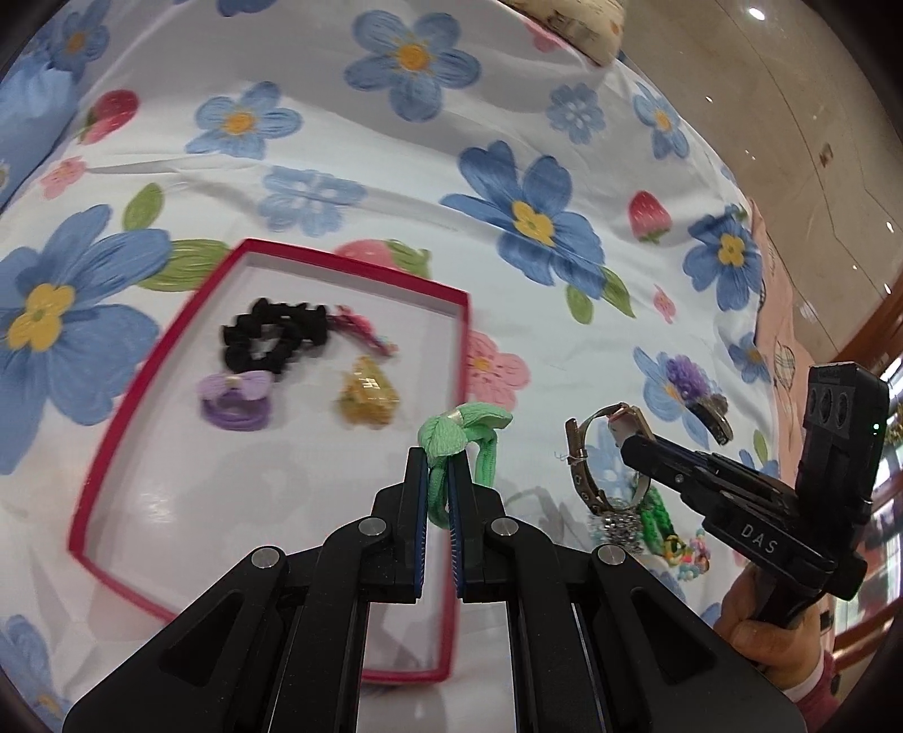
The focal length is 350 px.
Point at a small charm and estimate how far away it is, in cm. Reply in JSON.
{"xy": [368, 398], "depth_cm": 21.2}
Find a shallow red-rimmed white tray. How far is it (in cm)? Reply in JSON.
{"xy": [180, 494], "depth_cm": 15.1}
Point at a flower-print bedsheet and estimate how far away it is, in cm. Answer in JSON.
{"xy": [421, 138], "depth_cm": 38.8}
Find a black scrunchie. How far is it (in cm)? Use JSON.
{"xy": [299, 324], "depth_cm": 22.9}
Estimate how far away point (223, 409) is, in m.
0.189
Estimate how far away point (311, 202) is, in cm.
32.0
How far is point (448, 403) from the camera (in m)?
0.255
